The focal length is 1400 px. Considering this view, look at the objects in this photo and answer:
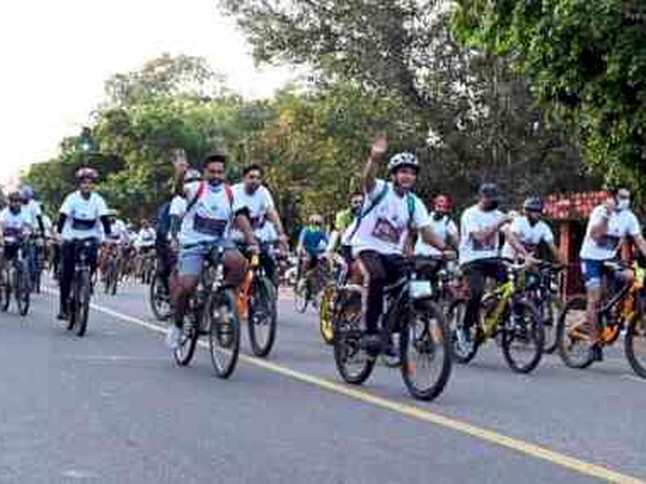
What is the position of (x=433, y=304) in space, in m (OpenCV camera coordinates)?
(0.73, 0.41, 9.14)

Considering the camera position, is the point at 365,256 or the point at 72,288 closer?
the point at 365,256

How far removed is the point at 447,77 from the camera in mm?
32020

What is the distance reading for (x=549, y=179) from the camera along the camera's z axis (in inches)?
1297

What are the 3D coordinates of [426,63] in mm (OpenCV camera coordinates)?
(2395, -4102, 32121)

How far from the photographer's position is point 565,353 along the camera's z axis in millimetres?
12707

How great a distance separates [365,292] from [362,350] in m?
0.41

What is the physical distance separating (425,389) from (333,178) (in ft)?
101

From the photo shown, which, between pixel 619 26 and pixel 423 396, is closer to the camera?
pixel 423 396

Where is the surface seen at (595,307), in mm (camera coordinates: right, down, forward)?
(2423, 583, 12368)

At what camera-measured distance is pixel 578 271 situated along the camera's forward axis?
90.4 feet

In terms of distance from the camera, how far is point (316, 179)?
43.0 m

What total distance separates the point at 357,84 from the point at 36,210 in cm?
1587

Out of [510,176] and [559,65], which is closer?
[559,65]

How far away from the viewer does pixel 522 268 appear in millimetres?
12901

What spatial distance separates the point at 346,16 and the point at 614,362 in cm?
1965

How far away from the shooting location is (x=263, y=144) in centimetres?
5195

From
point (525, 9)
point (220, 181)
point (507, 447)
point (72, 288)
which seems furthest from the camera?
point (525, 9)

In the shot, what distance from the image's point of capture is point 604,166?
21.4m

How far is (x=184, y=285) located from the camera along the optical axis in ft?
36.4

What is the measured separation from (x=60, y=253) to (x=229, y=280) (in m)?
5.02

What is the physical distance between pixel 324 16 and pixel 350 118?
2.50 m

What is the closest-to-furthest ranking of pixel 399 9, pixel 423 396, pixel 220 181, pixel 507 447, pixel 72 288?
pixel 507 447
pixel 423 396
pixel 220 181
pixel 72 288
pixel 399 9
